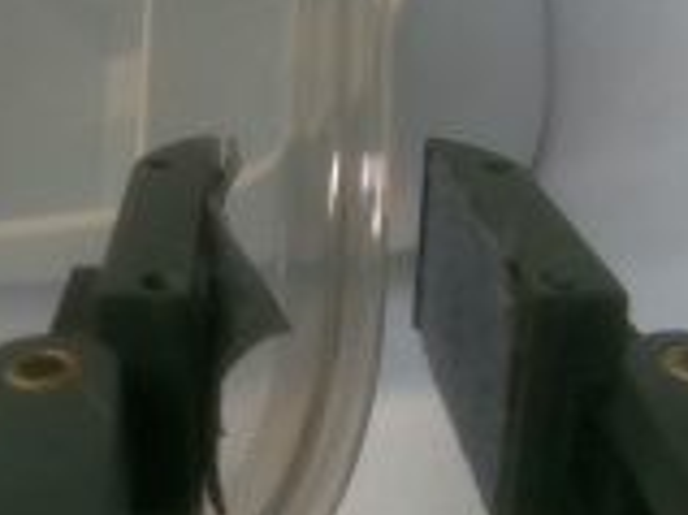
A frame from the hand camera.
Question: Which is nearer in depth, the spot at <188, 465> or the spot at <10, 58>?
Answer: The spot at <188, 465>

Question: Depth difference? the spot at <300, 166> vs. the spot at <551, 387>.
Answer: Approximately 2.0 centimetres

Question: Tell me how far into the scene the spot at <651, 300> sits, measured from the camera.
Answer: Approximately 17.4 centimetres

Question: How much distance separates the camera from the spot at <309, 80>?
Answer: Approximately 10.0 centimetres

Question: Range to the spot at <478, 430>?
Answer: Approximately 8.5 centimetres

